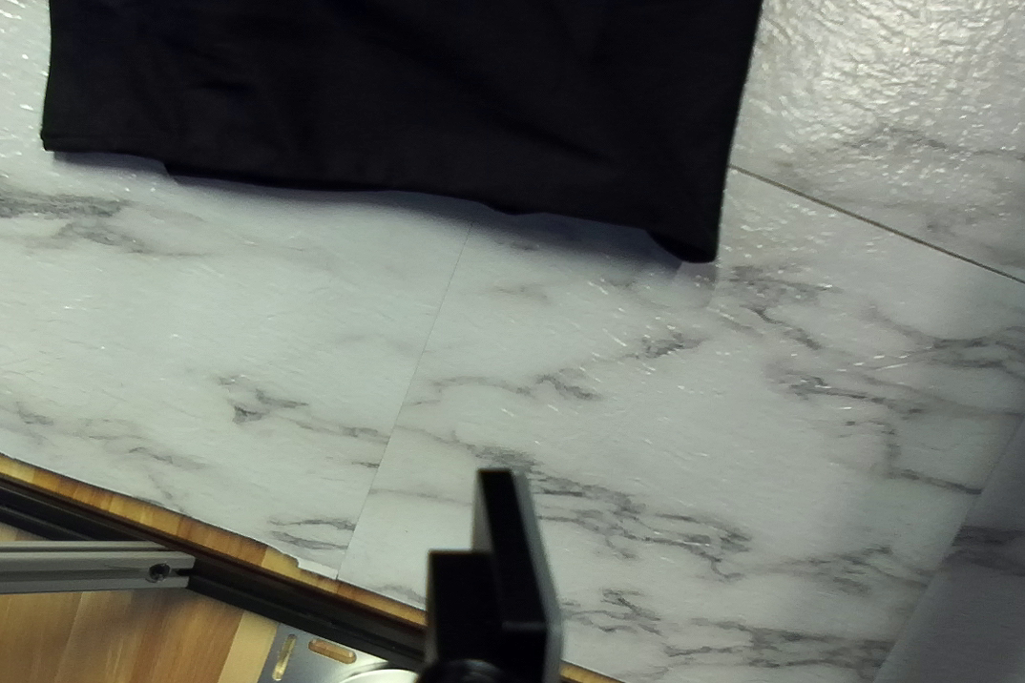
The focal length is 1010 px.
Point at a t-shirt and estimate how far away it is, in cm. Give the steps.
Location: (408, 81)
Edges: (44, 114), (737, 114)
Apparent span = 737 - 44 = 693 px
Physical span ≈ 34.0 cm
Distance = focal length × physical span / apparent span = 1010 × 34.0 / 693 = 49.6 cm
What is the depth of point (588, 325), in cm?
52.3
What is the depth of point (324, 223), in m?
0.51
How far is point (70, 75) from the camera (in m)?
0.49
